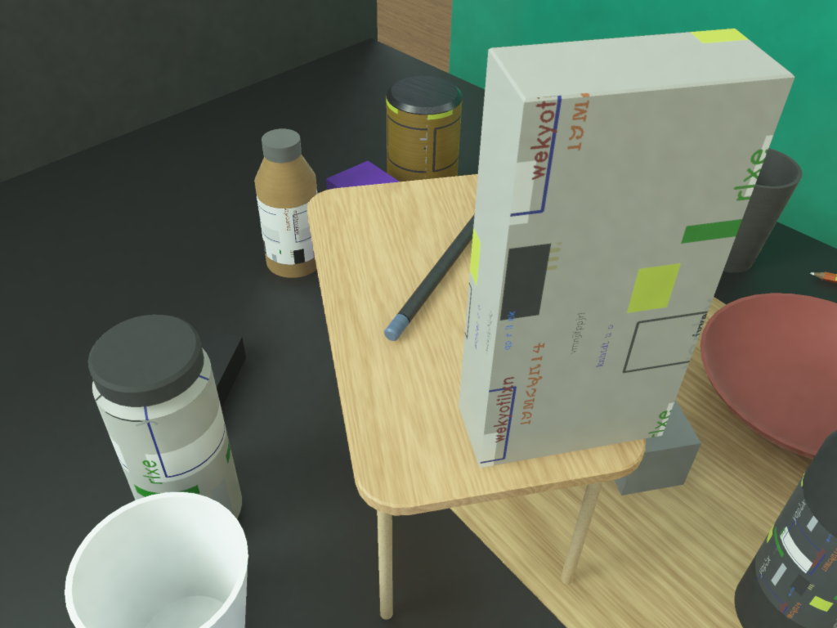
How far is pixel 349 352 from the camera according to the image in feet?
1.33

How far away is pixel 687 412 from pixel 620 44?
0.38 metres

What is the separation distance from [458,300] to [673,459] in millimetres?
185

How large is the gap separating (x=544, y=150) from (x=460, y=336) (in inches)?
7.27

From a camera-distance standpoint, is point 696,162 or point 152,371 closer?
point 696,162

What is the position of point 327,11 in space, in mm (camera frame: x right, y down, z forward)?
(-113, -375, 965)

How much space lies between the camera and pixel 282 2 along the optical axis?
0.91m

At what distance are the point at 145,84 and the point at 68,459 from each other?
46.3cm

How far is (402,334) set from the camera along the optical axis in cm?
41.6

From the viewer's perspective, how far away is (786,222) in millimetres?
942

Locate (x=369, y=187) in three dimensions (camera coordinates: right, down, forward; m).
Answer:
(-0.033, -0.084, 0.517)

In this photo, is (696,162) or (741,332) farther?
(741,332)

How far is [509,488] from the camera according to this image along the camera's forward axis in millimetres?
346

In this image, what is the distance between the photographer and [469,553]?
1.591 feet

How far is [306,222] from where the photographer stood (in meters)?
0.64

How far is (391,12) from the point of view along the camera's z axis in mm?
3020

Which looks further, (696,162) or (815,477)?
(815,477)
